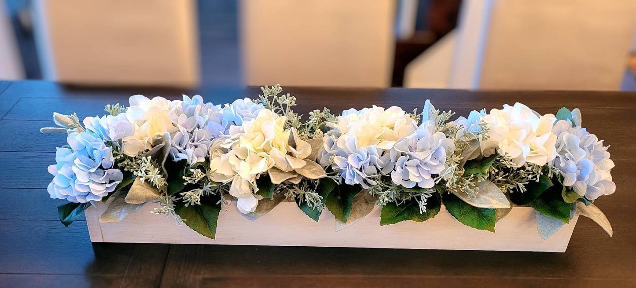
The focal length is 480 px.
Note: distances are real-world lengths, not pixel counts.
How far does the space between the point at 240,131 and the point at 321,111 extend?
0.45 metres

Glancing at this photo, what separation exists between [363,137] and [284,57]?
0.95 meters

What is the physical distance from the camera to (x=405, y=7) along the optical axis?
2469 millimetres

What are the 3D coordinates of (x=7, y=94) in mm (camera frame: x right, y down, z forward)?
(-704, -112, 1099)

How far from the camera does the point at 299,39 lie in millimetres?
1486

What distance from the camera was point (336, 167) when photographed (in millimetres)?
608

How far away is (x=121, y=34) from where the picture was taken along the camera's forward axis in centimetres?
141

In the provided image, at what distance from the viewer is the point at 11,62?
1574mm

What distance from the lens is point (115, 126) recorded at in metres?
0.60

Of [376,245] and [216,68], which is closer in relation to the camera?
[376,245]

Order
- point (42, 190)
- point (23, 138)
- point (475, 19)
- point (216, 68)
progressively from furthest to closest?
point (216, 68)
point (475, 19)
point (23, 138)
point (42, 190)

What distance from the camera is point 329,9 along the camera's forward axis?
4.76 feet

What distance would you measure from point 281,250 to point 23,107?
73 cm

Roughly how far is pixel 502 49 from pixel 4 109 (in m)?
1.34

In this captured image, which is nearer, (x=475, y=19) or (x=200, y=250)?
(x=200, y=250)

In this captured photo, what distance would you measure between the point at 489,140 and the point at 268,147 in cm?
28

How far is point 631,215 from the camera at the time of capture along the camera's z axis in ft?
2.47

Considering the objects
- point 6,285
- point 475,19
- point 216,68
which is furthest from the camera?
point 216,68

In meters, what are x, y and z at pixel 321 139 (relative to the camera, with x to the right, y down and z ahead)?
(0.00, -0.01, 0.63)

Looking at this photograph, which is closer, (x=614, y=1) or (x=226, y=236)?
(x=226, y=236)

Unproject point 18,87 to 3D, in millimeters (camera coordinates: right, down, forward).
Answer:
(-696, -131, 1125)

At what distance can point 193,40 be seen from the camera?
1.49 m

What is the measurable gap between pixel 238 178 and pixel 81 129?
8.8 inches
